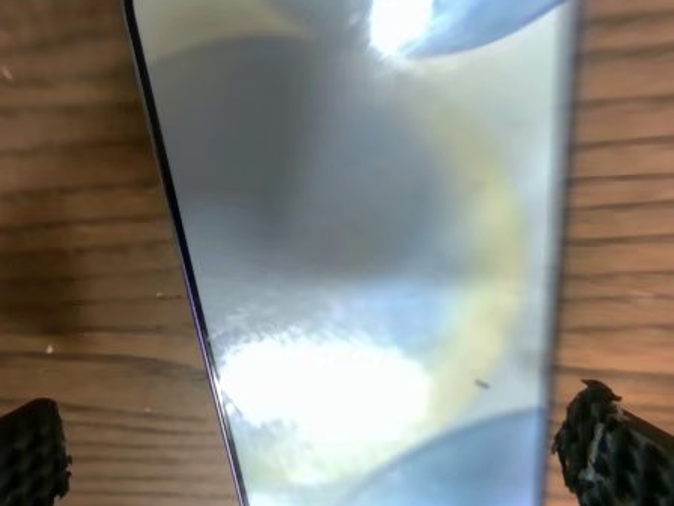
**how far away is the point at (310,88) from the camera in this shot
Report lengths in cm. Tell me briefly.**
Relative to the camera, the point at (310,88) sits at a depth of 9.1 cm.

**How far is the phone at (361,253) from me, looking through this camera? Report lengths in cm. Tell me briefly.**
The phone at (361,253) sits 10.5 cm from the camera.

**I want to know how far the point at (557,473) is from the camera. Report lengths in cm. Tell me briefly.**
The depth of the point at (557,473) is 13.4 cm.

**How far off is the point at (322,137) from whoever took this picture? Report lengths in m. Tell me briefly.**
From where the picture was taken, the point at (322,137) is about 0.095 m away.

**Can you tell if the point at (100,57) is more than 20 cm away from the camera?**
no

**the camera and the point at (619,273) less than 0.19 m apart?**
yes

